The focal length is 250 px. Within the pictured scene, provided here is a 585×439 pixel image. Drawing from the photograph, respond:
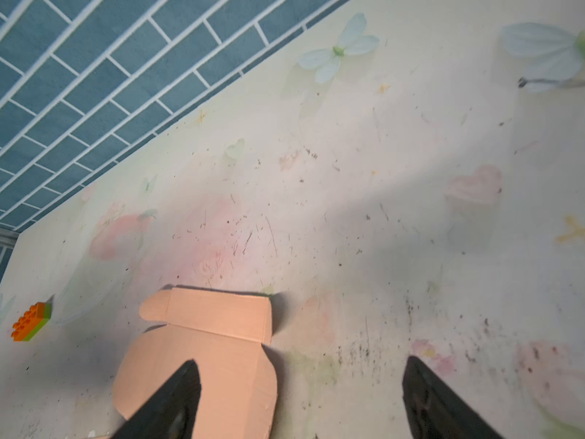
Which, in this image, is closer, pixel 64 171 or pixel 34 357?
pixel 34 357

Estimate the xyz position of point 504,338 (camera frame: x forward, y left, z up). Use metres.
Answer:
(0.157, -0.140, -0.074)

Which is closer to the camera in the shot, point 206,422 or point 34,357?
point 206,422

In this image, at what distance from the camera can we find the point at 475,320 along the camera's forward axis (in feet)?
0.551

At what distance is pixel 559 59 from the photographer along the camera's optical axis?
0.684ft

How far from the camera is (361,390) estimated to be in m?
0.183

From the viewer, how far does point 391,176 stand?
0.785 feet

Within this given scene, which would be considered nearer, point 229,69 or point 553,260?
point 553,260

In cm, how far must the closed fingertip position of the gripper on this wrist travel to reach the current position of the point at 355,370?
12.3

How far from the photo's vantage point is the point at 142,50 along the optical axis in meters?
0.399

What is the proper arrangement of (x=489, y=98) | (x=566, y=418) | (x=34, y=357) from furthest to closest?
1. (x=34, y=357)
2. (x=489, y=98)
3. (x=566, y=418)

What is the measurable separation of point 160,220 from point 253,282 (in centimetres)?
22.0

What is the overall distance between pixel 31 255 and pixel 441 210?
0.834 meters

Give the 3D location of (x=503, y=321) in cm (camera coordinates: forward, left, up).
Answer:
(16.1, -14.2, -6.4)

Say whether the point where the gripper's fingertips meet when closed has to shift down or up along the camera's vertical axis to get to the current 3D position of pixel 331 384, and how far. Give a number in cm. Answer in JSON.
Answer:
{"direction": "down", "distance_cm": 7.0}

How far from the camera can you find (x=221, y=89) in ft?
1.536

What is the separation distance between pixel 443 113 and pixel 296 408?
0.283 meters

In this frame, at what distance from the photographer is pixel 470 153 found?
21.3cm

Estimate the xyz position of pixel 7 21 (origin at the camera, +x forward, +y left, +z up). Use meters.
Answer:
(0.351, 0.379, 0.246)

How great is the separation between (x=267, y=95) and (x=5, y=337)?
0.677 m

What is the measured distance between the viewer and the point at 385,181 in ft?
0.787

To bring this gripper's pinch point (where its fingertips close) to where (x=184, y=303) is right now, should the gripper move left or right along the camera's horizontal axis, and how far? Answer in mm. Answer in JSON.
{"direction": "left", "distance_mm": 133}

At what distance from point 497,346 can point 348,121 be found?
236 millimetres

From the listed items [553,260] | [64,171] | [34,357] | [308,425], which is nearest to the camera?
[553,260]

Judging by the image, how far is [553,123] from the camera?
7.59 inches

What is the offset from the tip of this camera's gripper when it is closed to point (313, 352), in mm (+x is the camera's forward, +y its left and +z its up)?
(118, -18, -54)

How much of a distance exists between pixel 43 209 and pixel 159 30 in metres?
0.564
